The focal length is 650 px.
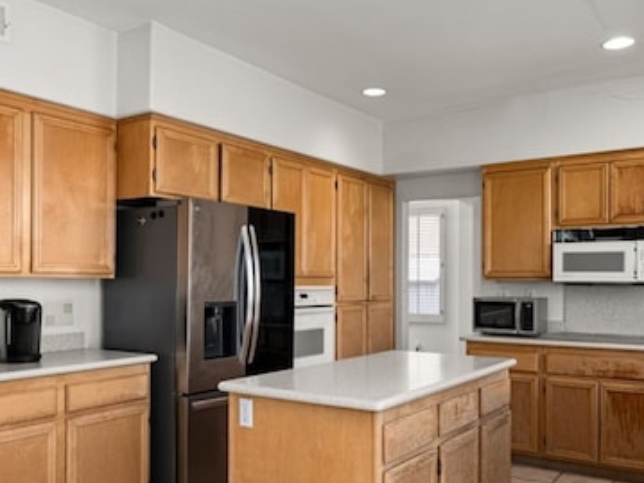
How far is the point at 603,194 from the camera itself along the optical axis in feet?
14.7

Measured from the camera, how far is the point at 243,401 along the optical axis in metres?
2.51

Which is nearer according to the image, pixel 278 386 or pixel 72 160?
pixel 278 386

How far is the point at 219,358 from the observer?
3665 millimetres

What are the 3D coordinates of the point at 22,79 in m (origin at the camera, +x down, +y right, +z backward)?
(-0.81, -1.51, -3.40)

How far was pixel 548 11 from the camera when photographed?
3.42 m

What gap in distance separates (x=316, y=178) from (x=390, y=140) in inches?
41.6

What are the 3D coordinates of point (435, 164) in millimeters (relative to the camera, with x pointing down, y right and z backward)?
(-631, 938, -5402)

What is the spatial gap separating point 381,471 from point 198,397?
5.21 ft

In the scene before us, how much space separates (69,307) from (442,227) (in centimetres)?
320

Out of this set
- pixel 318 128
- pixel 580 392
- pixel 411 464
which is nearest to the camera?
pixel 411 464

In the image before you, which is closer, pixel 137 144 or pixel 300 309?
pixel 137 144

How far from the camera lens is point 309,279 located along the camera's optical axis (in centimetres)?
479

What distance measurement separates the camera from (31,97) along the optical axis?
3.44 metres

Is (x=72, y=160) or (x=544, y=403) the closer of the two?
(x=72, y=160)

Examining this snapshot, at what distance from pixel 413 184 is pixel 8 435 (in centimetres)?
399

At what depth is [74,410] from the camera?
313cm

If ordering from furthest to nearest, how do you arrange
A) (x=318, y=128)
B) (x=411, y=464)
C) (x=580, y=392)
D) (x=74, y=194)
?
1. (x=318, y=128)
2. (x=580, y=392)
3. (x=74, y=194)
4. (x=411, y=464)

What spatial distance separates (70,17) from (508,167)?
311 centimetres

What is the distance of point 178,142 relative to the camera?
3.81 meters

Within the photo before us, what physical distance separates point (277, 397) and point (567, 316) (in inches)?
127

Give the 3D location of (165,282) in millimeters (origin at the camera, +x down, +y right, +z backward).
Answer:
(228, -844, -3560)

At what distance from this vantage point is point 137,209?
12.3 ft
